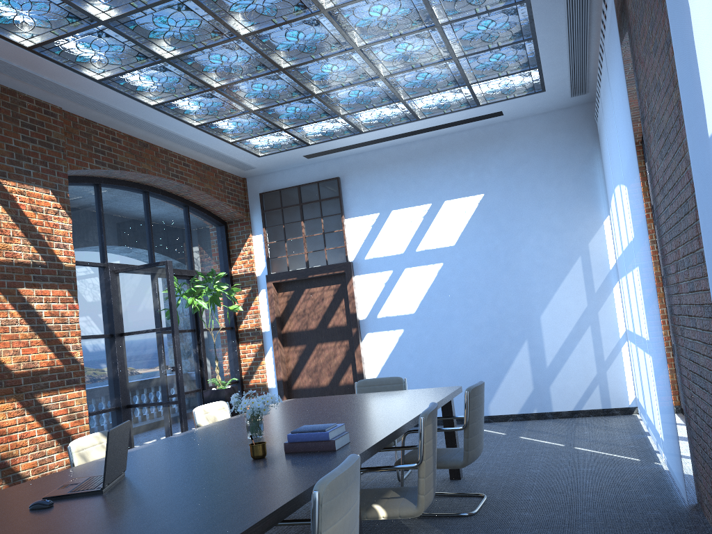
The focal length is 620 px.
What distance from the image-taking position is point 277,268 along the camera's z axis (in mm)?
9387

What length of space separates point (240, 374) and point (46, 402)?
13.3 feet

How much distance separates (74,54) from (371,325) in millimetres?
5151

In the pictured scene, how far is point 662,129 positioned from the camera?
348 cm

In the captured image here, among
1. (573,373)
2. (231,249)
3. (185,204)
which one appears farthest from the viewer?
(231,249)

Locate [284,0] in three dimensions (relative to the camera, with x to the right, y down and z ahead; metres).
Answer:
(-0.55, -2.25, 4.76)

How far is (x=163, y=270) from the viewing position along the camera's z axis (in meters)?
7.01

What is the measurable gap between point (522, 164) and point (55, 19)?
574 cm

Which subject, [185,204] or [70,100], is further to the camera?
[185,204]

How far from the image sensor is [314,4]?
4.87 meters

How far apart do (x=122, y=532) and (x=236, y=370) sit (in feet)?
24.4

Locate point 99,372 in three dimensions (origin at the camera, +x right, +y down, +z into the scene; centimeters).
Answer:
(-287, 90, 688)

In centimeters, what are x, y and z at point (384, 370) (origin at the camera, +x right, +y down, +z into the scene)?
(41, 113, 881)

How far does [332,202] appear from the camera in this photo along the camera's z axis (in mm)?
9094

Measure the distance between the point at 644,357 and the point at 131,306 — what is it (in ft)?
18.0

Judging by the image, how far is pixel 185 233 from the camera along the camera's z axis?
8.76 m

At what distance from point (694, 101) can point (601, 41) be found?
3.71 metres

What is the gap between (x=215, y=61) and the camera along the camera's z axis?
5643mm

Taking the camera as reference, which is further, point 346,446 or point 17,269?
point 17,269

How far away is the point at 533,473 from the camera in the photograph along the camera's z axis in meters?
5.44

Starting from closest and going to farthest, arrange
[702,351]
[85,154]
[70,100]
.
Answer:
[702,351] < [70,100] < [85,154]

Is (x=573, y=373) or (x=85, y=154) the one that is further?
(x=573, y=373)

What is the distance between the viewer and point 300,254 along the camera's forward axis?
9257 millimetres
